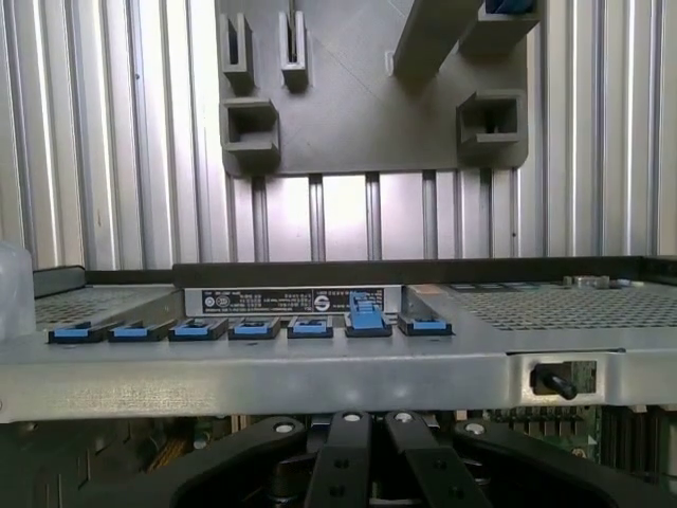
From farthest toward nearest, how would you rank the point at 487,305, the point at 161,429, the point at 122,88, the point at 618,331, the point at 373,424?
the point at 122,88, the point at 161,429, the point at 487,305, the point at 618,331, the point at 373,424

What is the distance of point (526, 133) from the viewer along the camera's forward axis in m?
0.27

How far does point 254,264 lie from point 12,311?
14.0cm

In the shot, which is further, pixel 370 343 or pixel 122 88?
pixel 122 88

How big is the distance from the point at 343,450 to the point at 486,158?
23.6 centimetres

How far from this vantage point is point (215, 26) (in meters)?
0.28

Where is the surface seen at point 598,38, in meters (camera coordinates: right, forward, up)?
(0.177, 0.282, 0.150)

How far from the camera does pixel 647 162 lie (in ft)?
0.94

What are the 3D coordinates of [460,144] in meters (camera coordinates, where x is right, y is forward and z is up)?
(0.080, 0.273, 0.075)

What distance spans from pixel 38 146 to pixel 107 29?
0.09m

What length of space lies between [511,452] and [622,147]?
275 millimetres

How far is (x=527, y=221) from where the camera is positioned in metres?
0.29

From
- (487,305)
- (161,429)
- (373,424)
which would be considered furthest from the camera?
(161,429)

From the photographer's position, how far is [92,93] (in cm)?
27.9

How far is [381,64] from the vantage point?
27.5 centimetres

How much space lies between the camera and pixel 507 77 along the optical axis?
27.7 cm

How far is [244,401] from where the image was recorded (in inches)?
4.73

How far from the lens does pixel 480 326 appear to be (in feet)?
0.51

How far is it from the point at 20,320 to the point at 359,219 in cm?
19.5

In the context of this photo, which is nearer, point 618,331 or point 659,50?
point 618,331

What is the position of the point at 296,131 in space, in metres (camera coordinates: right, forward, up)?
(-0.028, 0.279, 0.084)

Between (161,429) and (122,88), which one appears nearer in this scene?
(161,429)

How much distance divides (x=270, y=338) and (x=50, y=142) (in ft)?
0.81
